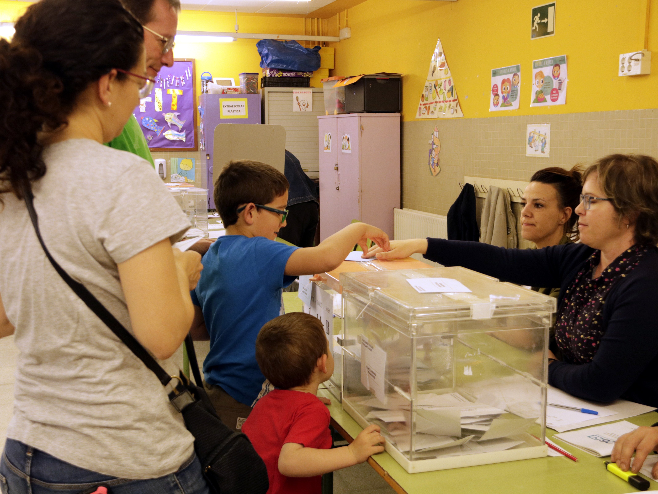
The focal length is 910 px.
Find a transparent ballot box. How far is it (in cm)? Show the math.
Location: (447, 366)
Endpoints: (342, 295), (543, 431)
Span in the image = √((543 − 342)² + (431 − 295)²) = 243 px
Physical span ≈ 53.1 cm
Depth = focal length × physical span ÷ span in the image = 910 × 53.1 ÷ 243 = 198.9 cm
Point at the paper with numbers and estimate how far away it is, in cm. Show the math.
Location: (437, 285)
Endpoints: (407, 281), (470, 291)
Span in the image = √((470 − 407)² + (291 − 281)²) = 64 px
Physical span ≈ 14.5 cm
Depth = focal length × physical span ÷ span in the image = 910 × 14.5 ÷ 64 = 206.2 cm
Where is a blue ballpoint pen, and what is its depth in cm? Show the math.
Location: (575, 408)
Endpoints: (547, 403), (598, 413)
Span in the image = √((598 − 547)² + (413 − 403)²) = 52 px
Physical span ≈ 12.6 cm
Depth = focal length × physical span ÷ span in the image = 910 × 12.6 ÷ 52 = 220.5 cm
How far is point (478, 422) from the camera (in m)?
1.947
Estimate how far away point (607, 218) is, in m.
2.355
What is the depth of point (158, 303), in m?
1.546
